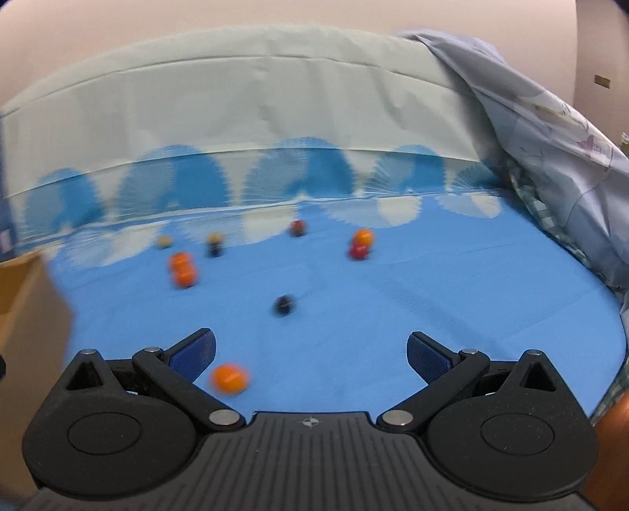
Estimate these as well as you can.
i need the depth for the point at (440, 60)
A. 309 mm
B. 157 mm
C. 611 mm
C

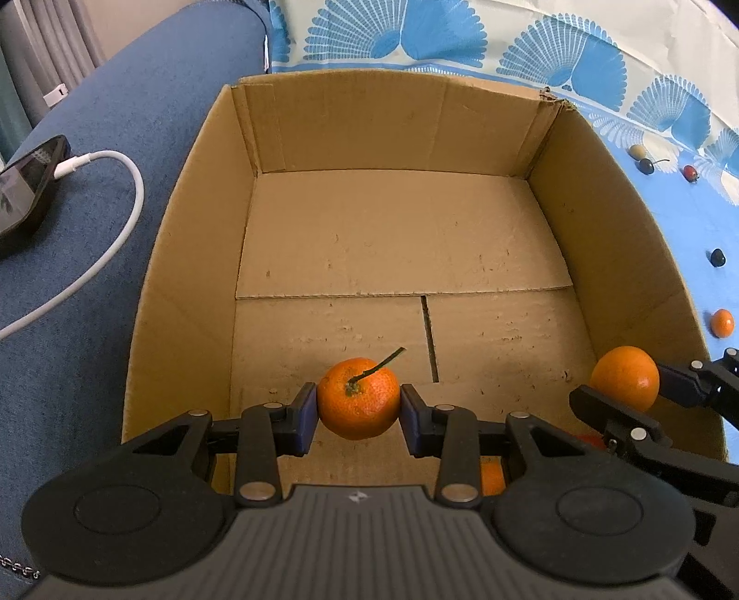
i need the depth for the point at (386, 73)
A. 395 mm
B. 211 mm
B

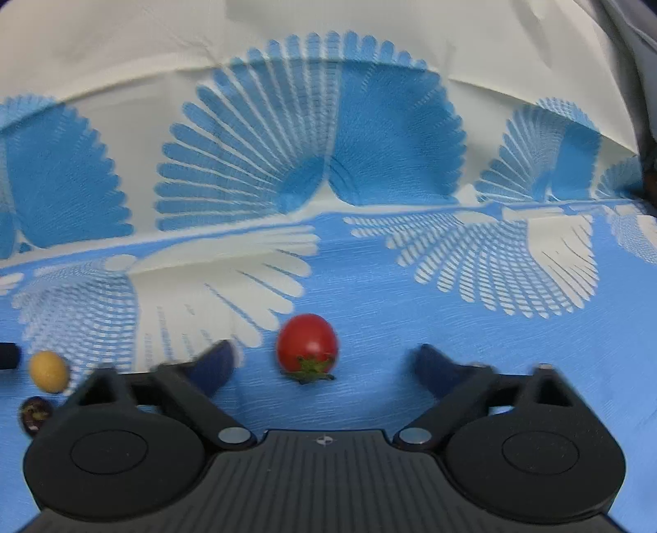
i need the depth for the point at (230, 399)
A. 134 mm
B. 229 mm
A

